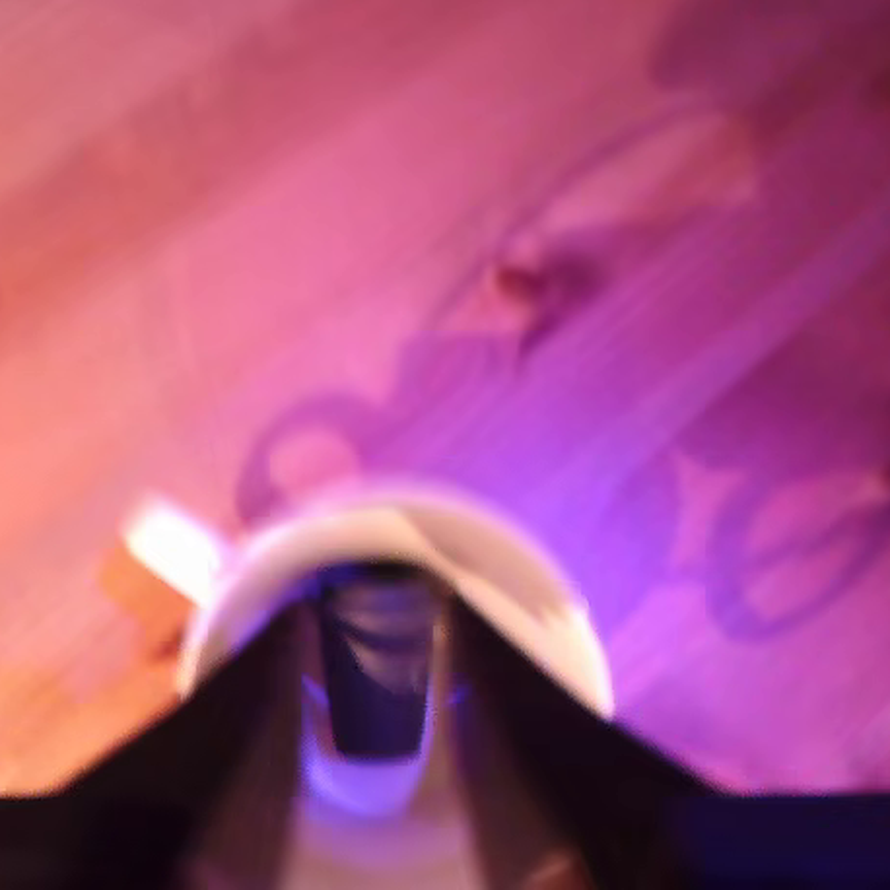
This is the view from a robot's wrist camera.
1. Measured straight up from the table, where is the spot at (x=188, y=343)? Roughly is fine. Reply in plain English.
The spot at (x=188, y=343) is 0 in above the table.
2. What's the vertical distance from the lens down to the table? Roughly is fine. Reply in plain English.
The lens's height over the table is 10 in.
